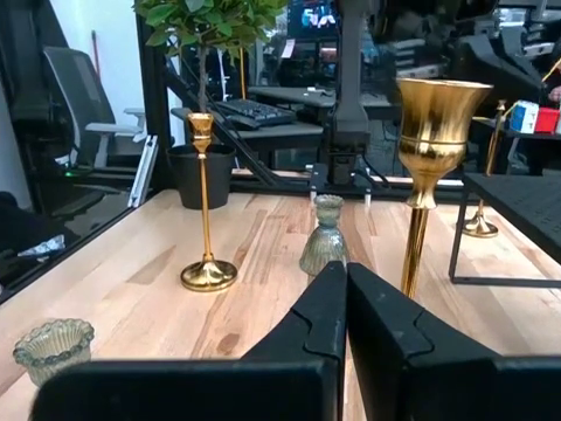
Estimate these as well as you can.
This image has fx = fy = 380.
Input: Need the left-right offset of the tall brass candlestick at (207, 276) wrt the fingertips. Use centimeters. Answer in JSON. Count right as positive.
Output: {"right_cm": -14.0}
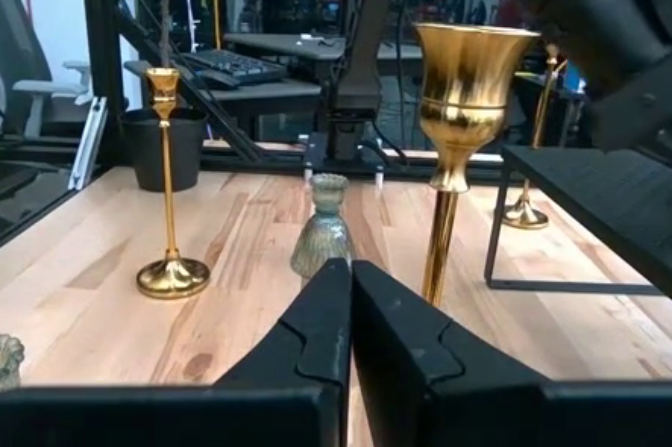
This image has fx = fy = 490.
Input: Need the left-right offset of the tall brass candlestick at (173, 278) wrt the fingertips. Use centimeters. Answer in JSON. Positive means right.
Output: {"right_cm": -13.7}
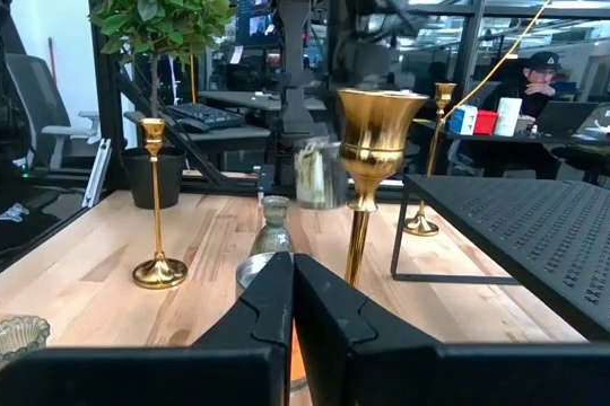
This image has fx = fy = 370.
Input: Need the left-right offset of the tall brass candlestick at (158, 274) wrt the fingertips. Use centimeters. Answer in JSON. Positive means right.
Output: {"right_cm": -14.0}
